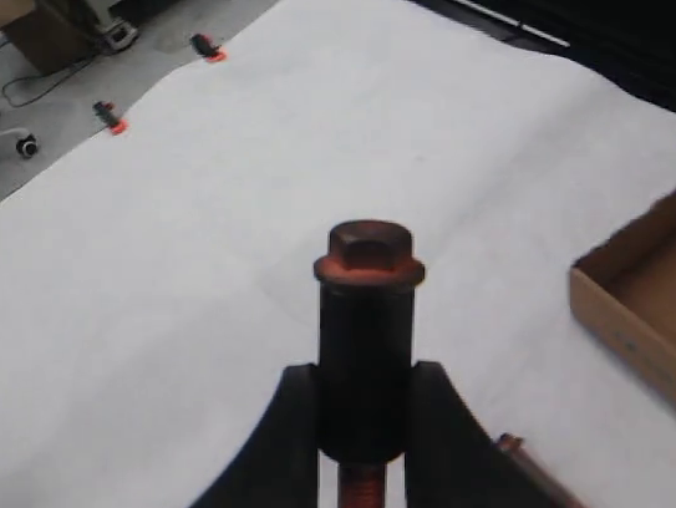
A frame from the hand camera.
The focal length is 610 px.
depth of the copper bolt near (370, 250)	10 centimeters.
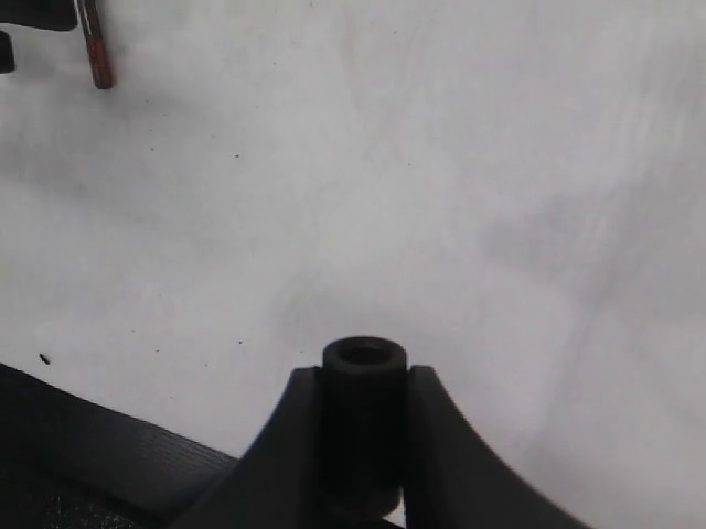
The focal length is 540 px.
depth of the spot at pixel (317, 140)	31 centimeters.
